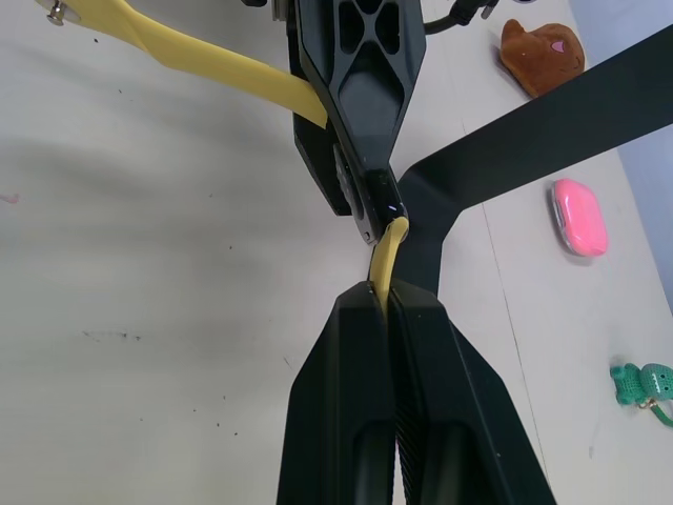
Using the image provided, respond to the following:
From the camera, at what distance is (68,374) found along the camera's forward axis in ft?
0.435

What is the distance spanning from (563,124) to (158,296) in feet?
0.631

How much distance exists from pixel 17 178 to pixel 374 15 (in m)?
0.129

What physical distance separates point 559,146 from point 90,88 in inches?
8.34

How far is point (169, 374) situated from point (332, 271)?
0.091m

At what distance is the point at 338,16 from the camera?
0.095 metres

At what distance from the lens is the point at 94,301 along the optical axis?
0.143m

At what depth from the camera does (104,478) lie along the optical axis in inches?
5.13

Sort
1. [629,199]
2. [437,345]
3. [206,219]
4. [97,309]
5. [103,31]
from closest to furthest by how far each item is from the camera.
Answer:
[437,345]
[103,31]
[97,309]
[206,219]
[629,199]

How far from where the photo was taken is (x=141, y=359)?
0.481 ft

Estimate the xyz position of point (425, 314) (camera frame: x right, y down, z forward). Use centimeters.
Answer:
(1.6, 1.1, 7.4)

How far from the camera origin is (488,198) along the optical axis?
25.2cm

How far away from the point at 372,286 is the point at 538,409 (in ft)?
0.864

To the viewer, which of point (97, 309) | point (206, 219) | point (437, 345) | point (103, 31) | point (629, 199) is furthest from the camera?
point (629, 199)

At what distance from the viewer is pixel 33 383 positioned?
0.126 metres

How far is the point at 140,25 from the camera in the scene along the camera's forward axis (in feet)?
0.303

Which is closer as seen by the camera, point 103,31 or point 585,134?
point 103,31

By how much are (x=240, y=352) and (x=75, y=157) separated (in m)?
0.097

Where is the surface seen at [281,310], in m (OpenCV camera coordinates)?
(-0.025, 0.027, 0.186)

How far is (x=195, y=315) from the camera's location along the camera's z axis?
0.533 feet

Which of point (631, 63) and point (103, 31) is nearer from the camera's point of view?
point (103, 31)

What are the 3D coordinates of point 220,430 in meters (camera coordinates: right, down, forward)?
(-0.044, 0.068, 0.156)

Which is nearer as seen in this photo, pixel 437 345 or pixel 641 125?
pixel 437 345
